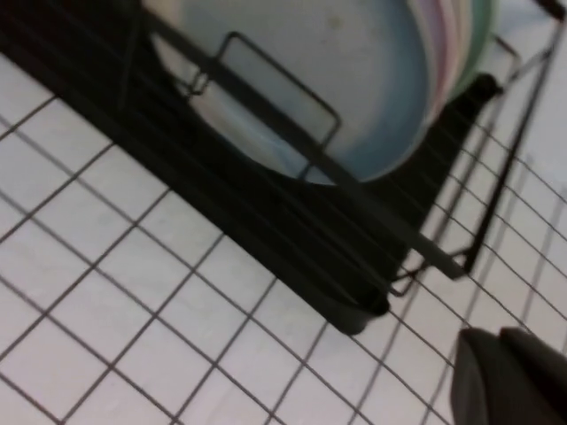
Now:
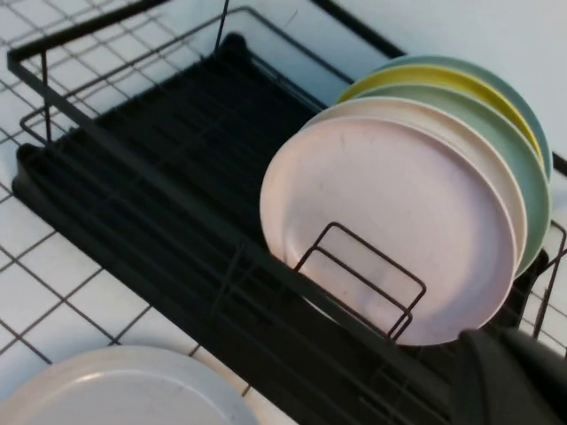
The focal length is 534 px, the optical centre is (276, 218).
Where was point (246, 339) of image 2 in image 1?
[166, 141]
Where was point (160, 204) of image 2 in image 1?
out of view
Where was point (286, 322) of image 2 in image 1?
[212, 127]
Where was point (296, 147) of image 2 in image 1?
out of view
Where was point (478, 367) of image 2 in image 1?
on the gripper
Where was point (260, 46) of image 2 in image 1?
out of view
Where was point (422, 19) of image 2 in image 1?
out of view
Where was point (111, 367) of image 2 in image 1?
[9, 156]
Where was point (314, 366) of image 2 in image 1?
[239, 173]
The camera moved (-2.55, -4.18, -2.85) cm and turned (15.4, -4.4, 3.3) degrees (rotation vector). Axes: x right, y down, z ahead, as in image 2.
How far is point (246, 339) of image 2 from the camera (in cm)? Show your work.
In image 1: (166, 141)
Lens distortion: small
With the camera's turn undone = (166, 141) rotated by (-15.4, 4.4, -3.3) degrees = (208, 291)
Disparity in y = 291 - 339 = -48 px
Pixels from centre = 291 - 218 = 73 px
Depth = (focal length * move down - pixels from centre * move ahead) / disparity = (534 * (-4.18) - 73 * (-2.85)) / (-48) = (-2232.12 - (-208.05)) / (-48) = -2024.07 / (-48) = 42.2 cm
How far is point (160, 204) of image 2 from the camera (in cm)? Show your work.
In image 1: out of view, so can't triangulate
Depth ~ 47.5 cm
